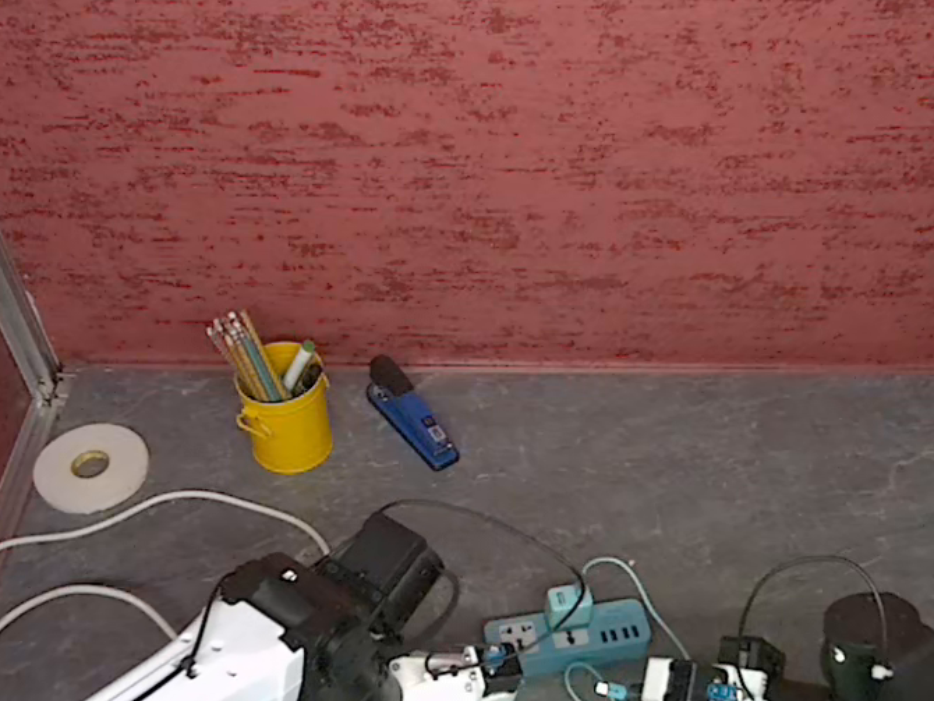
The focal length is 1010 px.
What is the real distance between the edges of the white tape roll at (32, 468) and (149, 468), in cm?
13.4
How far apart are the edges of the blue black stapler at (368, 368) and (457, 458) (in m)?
0.158
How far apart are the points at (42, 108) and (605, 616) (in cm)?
74.7
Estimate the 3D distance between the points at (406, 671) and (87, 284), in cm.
68.6
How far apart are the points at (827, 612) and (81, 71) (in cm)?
83.2
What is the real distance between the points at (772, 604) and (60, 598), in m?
0.703
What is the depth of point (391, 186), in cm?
105.9
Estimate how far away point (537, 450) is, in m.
1.159
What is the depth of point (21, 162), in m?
1.044
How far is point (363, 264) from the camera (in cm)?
114.0
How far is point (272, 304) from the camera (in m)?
1.185
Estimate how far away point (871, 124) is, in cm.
100.2
